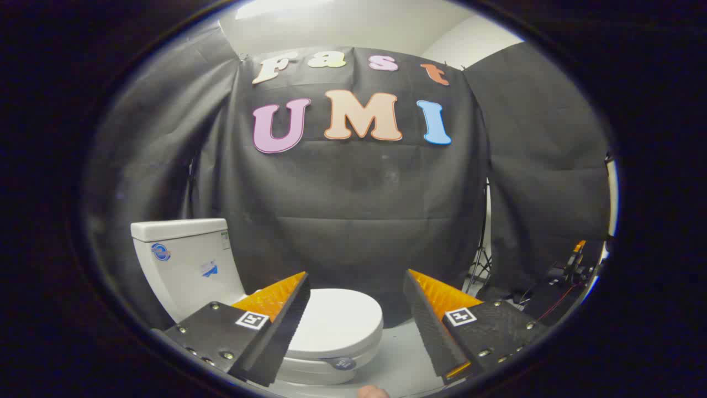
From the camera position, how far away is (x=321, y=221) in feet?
2.490

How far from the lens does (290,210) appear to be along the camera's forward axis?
0.753 m

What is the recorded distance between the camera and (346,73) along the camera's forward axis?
0.782 m

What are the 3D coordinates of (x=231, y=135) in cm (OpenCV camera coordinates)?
(-66.8, -43.1, 72.1)

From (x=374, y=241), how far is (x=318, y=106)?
0.795 meters

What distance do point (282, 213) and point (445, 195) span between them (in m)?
0.761

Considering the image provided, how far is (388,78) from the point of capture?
0.798 m

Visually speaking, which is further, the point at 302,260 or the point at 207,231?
the point at 302,260

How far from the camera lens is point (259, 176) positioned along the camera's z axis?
0.747 m

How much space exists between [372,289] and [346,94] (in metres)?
1.121

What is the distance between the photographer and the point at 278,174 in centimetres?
75.8

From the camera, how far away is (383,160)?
79.5 centimetres

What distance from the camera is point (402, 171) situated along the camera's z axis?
0.801m

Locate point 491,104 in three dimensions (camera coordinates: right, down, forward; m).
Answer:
(0.859, -0.749, 0.723)

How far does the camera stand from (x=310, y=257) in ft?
2.472

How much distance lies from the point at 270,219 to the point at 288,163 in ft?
0.989

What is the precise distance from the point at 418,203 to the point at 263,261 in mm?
793

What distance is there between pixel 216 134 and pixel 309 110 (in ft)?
1.743

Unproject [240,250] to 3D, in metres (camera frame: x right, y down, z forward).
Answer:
(-0.574, 0.249, 0.732)
